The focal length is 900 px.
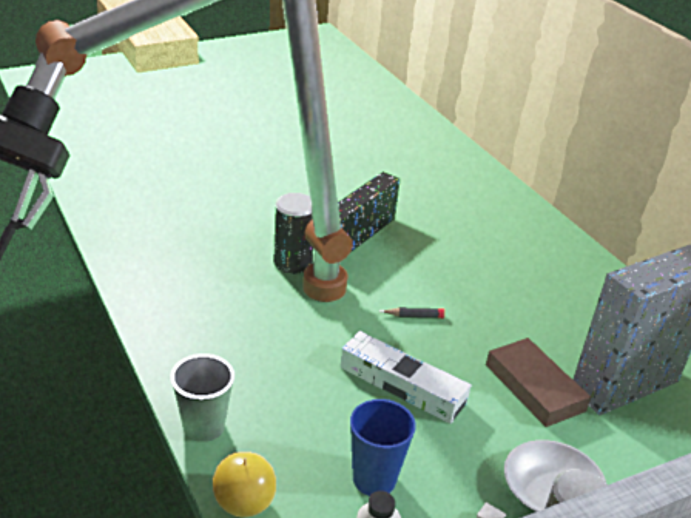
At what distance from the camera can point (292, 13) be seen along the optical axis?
1.134 m

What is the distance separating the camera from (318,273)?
1419 mm

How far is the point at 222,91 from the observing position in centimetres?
200.5

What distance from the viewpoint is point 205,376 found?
119.1cm

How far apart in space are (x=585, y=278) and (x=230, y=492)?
2.512ft

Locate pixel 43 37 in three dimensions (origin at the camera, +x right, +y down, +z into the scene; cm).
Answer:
(-38.9, -28.6, 114.7)

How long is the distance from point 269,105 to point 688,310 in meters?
1.037

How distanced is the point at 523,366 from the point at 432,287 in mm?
238

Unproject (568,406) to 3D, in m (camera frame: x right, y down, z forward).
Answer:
(0.301, 0.200, 1.250)

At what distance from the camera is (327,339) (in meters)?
1.362

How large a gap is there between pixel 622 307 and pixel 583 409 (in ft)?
0.562

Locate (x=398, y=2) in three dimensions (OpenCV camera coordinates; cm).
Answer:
(11.6, -57.2, 204.2)

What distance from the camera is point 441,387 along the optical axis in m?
1.244

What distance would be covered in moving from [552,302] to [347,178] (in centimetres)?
47.9

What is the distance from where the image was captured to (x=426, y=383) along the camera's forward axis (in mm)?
1249

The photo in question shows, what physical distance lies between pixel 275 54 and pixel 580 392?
1.237 metres

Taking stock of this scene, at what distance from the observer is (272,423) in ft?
3.988

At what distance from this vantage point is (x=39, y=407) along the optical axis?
2.346 metres
